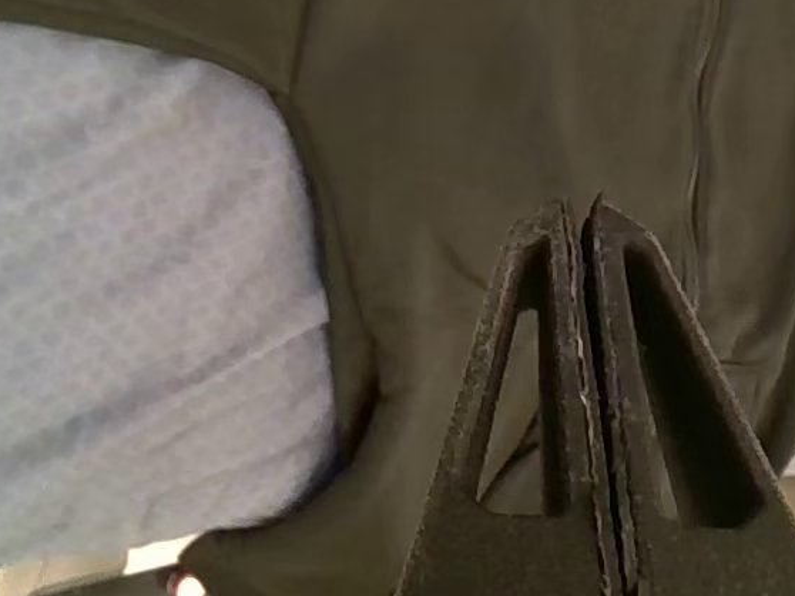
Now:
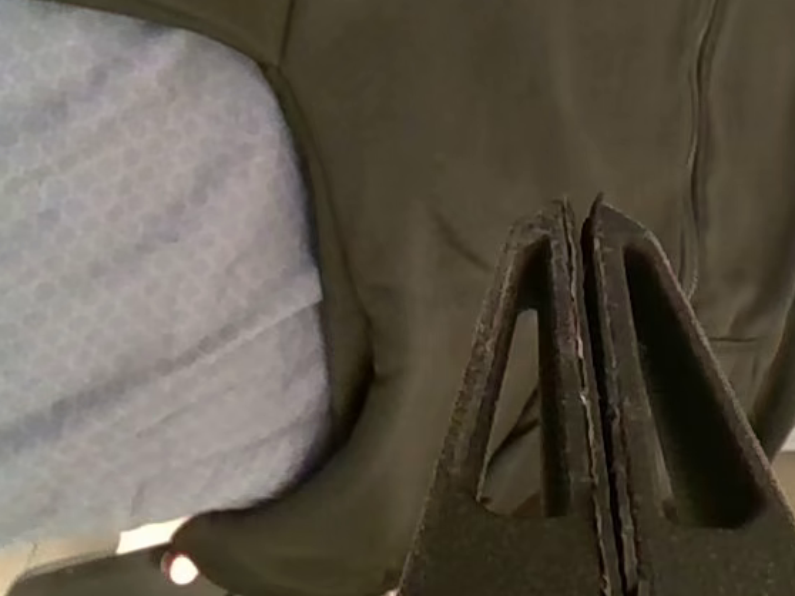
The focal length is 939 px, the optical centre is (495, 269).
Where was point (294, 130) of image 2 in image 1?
[302, 156]
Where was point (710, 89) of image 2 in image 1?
[710, 116]
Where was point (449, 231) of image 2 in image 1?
[453, 254]
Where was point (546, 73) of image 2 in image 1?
[548, 101]
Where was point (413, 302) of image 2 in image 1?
[418, 324]
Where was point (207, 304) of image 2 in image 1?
[217, 324]
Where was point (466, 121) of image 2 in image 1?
[470, 148]
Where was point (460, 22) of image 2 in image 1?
[464, 51]
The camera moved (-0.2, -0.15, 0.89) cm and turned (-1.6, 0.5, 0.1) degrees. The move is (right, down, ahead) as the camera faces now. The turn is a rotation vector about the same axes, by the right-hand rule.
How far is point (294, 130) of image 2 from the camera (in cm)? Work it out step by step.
Same point in image 1: (302, 156)
Lens distortion: small
With the camera's turn undone = (302, 156) rotated by (1.6, -0.5, -0.1) degrees = (292, 129)
Shift in x = 292 - 294 = -2 px, too small to triangulate
Estimated depth ≈ 31.7 cm
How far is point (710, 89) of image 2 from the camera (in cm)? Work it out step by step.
Same point in image 1: (710, 116)
Lens distortion: small
With the camera's turn undone = (710, 116) rotated by (1.6, -0.5, -0.1) degrees = (702, 89)
Shift in x = 702 - 710 = -8 px, too small to triangulate
Estimated depth ≈ 50.8 cm
